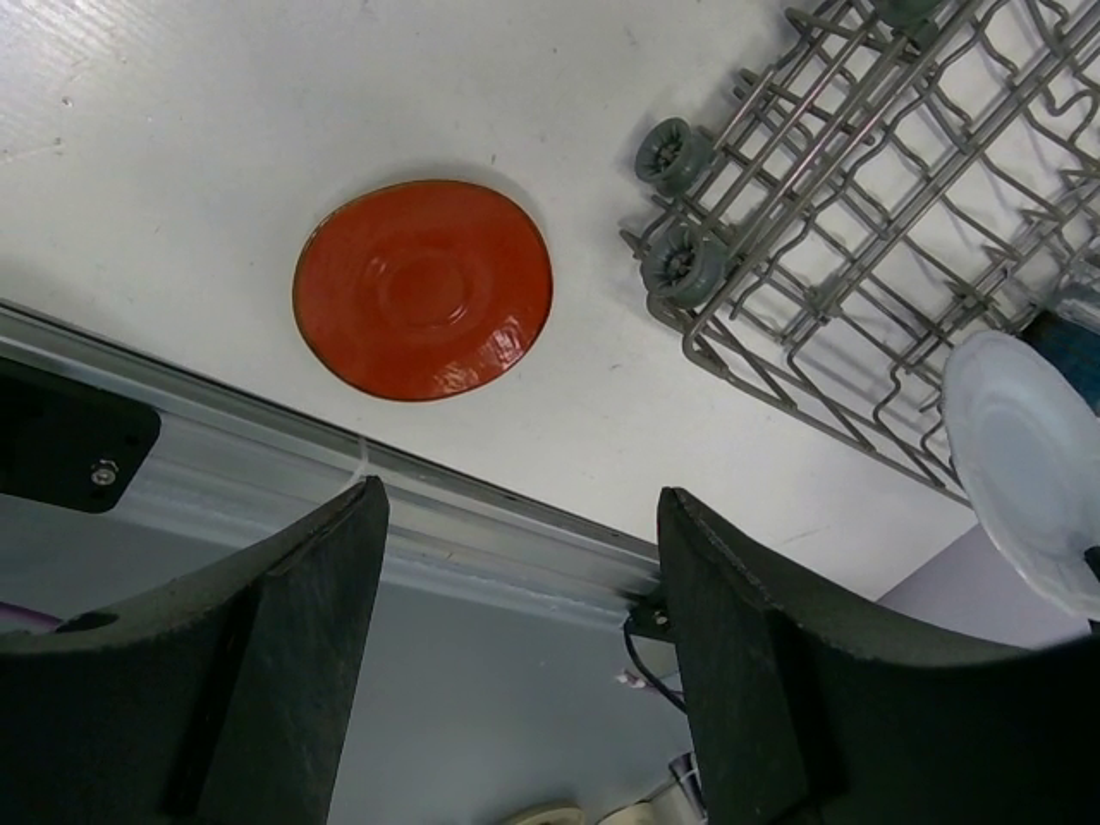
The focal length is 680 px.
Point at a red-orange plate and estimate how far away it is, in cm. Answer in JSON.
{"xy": [421, 282], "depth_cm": 31.8}
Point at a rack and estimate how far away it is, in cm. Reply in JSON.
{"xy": [891, 193], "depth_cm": 38.2}
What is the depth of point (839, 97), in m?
0.330
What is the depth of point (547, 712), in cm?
67.3
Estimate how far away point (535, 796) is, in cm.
81.2
